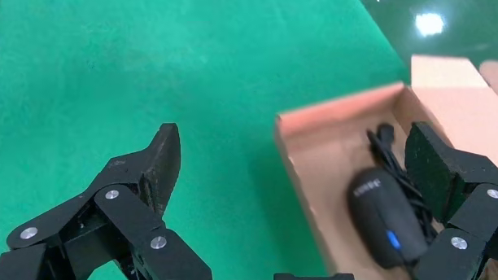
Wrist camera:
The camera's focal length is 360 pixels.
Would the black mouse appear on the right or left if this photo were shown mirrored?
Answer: left
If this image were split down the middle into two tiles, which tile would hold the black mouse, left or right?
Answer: right
